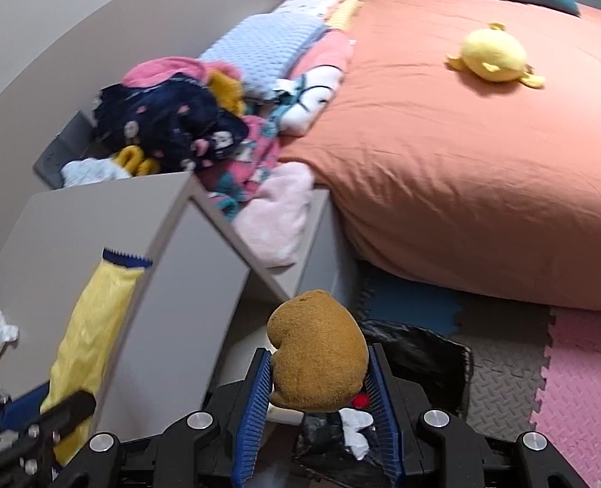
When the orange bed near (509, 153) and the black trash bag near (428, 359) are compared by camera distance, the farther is the black trash bag.
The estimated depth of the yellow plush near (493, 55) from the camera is 62.9 cm.
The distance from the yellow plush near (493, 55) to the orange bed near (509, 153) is 29.6 cm.
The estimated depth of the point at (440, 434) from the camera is 6.4 cm.
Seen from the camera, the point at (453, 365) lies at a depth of 62.8 cm.
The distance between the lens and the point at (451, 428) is 6.5 cm.
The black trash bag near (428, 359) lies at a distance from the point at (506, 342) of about 30.4 cm.
